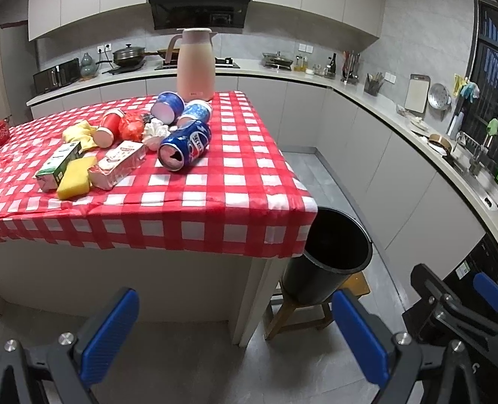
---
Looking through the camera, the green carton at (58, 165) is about 31.5cm away.
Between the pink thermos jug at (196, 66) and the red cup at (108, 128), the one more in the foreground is the red cup.
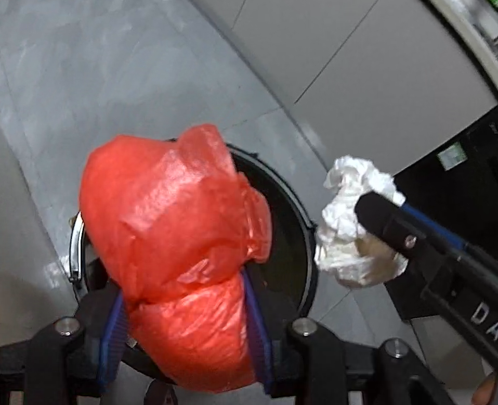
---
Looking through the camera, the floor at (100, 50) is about 107.7cm away.
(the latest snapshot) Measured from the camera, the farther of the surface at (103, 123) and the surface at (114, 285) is the surface at (103, 123).
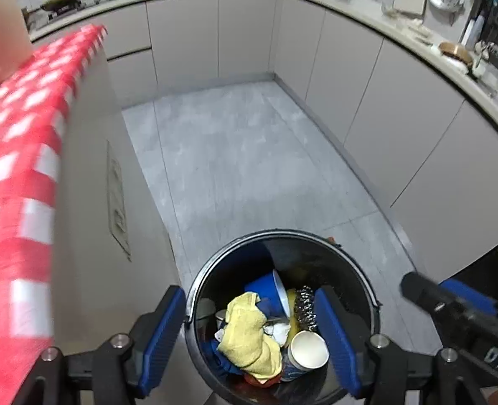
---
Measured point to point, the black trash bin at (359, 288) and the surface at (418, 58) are 90.4cm apart.
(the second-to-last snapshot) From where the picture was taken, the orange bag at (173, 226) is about 8.3cm away.
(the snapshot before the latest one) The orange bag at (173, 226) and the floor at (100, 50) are 130.3cm apart.
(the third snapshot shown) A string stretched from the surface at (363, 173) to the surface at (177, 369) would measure 125.4cm.
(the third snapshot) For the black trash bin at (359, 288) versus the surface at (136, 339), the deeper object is the black trash bin at (359, 288).
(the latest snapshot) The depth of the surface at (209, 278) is 30.8cm.
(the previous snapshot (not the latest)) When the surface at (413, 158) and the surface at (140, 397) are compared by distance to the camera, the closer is the surface at (140, 397).
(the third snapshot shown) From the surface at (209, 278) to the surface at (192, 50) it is 163.4cm.
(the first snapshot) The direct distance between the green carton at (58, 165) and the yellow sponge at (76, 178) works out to 6.9cm.
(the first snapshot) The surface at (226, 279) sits 72.7cm from the camera.
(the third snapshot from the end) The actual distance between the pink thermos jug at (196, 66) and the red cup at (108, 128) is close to 35.8cm.
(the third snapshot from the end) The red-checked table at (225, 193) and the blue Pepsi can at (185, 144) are 10.6cm apart.
